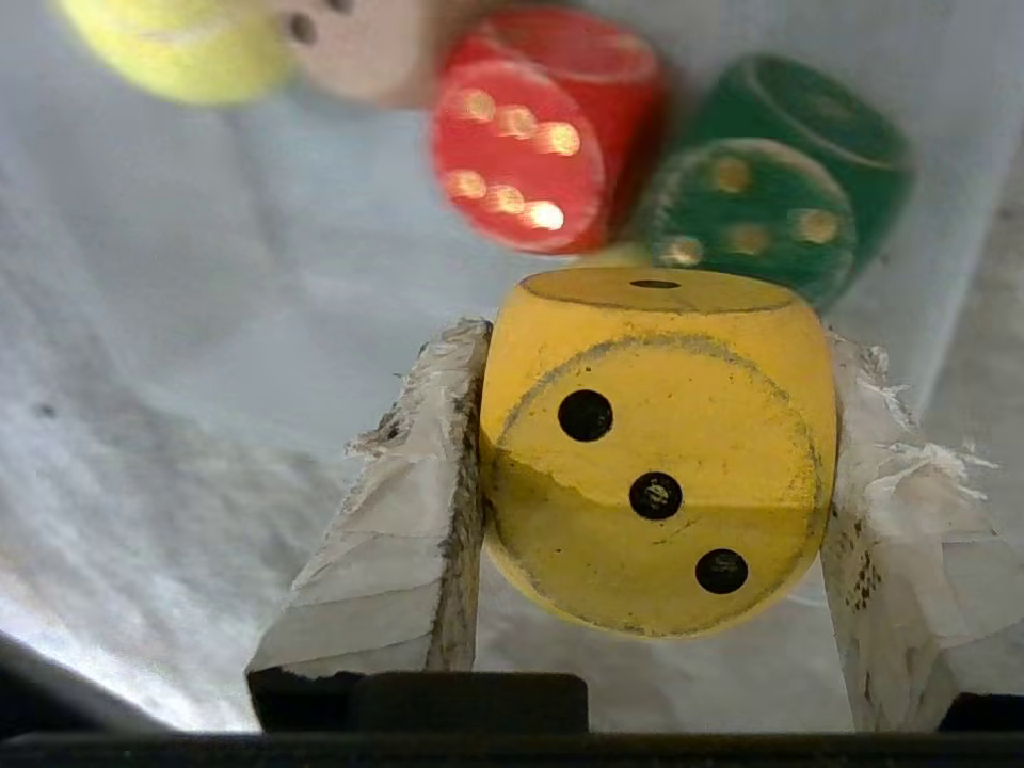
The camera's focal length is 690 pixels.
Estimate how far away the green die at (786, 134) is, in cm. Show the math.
Physical span ≈ 5.0 cm
Edge pixels: (717, 84), (896, 214)
Span in pixels = √((896 - 717)² + (214 - 84)²) = 221 px
Distance from the camera = focal length × physical span / span in pixels = 690 × 5.0 / 221 = 15.6 cm
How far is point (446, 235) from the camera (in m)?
0.260
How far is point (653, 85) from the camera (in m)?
0.174
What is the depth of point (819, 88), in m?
0.160
